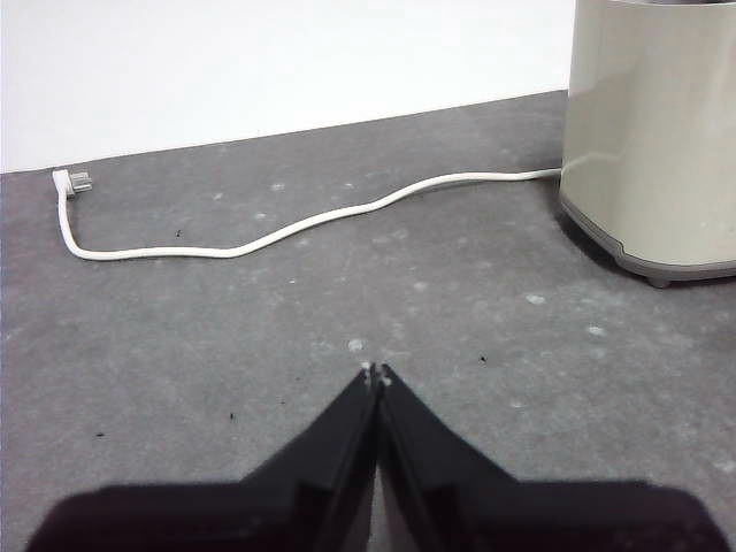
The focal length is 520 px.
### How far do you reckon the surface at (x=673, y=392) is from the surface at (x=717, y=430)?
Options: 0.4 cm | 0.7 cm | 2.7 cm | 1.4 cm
2.7 cm

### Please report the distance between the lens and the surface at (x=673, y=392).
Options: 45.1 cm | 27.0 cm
27.0 cm

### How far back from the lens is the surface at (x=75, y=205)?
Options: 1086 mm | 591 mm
591 mm

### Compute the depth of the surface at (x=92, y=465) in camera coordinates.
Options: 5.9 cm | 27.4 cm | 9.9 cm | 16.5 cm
27.4 cm

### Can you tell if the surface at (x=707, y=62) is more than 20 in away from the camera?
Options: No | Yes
No

